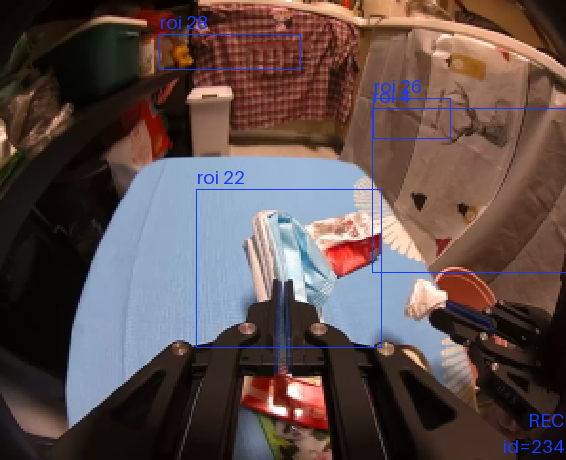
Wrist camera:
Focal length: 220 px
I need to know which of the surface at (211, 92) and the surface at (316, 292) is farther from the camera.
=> surface at (211, 92)
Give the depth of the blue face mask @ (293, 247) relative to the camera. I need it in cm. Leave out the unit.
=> 15.4
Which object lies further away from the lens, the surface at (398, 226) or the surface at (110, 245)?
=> surface at (398, 226)
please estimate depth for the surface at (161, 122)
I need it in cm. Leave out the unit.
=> 67.1
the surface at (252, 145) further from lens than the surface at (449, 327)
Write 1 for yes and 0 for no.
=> 1
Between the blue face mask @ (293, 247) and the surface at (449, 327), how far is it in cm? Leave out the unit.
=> 13.7
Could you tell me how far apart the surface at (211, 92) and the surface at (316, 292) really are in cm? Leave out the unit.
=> 90.6
